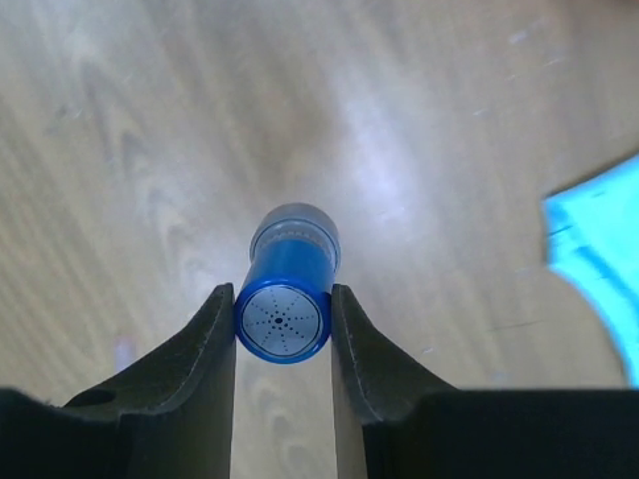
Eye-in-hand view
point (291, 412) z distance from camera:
30.6 centimetres
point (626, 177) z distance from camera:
25.9 centimetres
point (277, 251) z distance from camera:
16.4 centimetres
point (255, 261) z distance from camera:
16.6 centimetres
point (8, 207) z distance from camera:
25.2 centimetres
